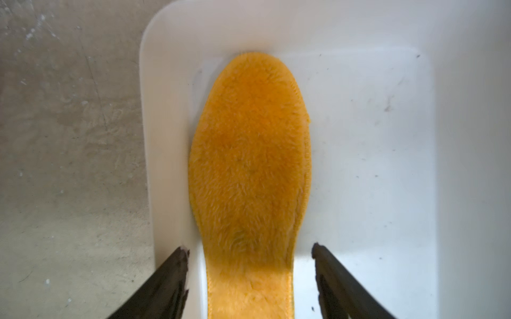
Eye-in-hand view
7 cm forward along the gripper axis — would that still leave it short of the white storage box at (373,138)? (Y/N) N
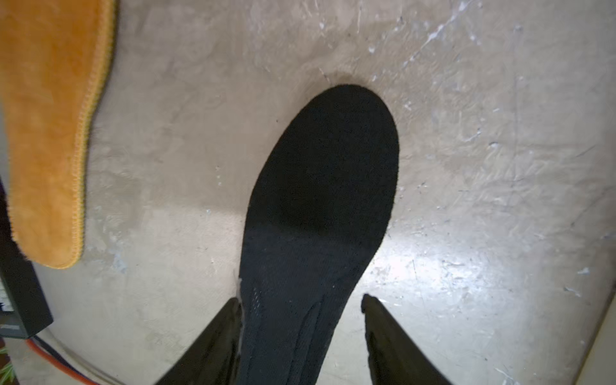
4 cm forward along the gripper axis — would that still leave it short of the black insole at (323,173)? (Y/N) Y
